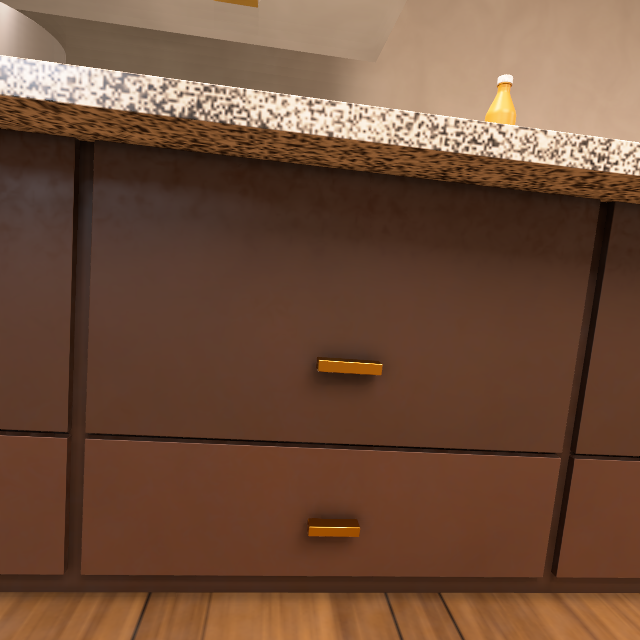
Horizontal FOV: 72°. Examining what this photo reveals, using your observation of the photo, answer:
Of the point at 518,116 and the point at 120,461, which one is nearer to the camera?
the point at 120,461

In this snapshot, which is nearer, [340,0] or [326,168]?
[326,168]

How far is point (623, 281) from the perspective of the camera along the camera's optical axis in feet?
2.883

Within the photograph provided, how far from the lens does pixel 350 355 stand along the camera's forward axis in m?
0.834

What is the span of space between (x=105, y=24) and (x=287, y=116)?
7.254ft

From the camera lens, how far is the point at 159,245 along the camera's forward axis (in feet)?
2.536

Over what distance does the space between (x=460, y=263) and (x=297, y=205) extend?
330 mm

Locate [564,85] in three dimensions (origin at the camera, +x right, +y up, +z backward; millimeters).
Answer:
(1379, 1322, -2456)

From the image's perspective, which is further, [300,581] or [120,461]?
[300,581]

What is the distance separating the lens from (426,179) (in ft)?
2.662

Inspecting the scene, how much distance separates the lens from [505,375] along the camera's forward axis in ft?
2.868

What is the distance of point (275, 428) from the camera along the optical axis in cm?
83.5

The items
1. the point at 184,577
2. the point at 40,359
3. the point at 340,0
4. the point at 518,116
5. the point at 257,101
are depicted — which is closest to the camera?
the point at 257,101

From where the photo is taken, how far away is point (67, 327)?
772 mm

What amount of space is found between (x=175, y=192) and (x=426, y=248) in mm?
469

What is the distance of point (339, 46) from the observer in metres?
1.852

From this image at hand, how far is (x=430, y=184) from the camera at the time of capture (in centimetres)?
81.3

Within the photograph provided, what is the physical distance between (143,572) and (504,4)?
299.8 cm

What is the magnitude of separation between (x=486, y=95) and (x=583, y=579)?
2.349 metres

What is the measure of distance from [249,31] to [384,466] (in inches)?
70.83

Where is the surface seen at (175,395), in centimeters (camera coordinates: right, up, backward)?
(-26.8, -14.0, -80.7)

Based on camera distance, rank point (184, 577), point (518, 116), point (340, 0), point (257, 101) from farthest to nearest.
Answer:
1. point (518, 116)
2. point (340, 0)
3. point (184, 577)
4. point (257, 101)

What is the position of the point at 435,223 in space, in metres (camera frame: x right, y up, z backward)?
(0.218, 0.182, -0.823)
